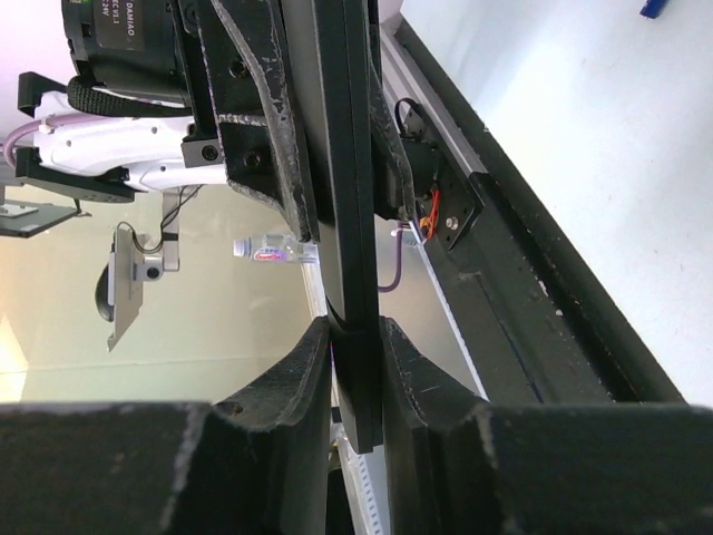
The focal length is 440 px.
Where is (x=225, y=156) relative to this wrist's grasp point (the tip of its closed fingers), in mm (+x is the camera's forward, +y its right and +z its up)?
(5, -47, 57)

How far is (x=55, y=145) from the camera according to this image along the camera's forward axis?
0.377 m

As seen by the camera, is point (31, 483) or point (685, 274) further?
point (685, 274)

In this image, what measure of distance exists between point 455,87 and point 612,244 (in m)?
0.274

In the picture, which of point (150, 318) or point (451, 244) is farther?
point (150, 318)

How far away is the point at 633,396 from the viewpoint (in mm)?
290

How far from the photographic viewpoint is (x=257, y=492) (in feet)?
0.157

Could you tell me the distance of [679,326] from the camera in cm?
25.6

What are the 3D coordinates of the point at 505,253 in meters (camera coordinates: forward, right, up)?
(0.396, 0.131, 0.015)

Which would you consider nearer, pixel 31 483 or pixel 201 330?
pixel 31 483

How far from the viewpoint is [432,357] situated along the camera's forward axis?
1.677 feet

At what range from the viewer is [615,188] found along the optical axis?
11.68 inches

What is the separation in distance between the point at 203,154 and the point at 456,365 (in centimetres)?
37.0

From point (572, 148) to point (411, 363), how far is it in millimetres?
302

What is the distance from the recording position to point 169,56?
8.29 inches

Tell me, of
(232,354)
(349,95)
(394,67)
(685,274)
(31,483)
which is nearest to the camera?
(31,483)

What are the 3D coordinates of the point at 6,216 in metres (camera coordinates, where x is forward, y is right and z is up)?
(0.661, -0.545, 0.082)

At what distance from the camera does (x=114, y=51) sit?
0.670 ft

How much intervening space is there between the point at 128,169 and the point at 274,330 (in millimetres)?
1267

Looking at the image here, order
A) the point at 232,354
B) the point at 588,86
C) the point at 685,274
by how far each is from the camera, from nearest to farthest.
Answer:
the point at 685,274 < the point at 588,86 < the point at 232,354

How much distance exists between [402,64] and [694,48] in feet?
1.281

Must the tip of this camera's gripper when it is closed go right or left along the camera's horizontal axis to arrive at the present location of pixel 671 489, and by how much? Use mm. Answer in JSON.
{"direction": "right", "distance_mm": 23}

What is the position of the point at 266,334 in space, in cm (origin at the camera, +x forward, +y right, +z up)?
(163.5, -35.5, -24.2)

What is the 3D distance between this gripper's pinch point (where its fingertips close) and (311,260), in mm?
768

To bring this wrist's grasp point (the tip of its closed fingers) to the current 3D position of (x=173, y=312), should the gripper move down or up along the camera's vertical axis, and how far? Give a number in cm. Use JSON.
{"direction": "down", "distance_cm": 13.1}

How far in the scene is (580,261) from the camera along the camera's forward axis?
33.0 centimetres

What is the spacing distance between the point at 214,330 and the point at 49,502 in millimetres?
1629
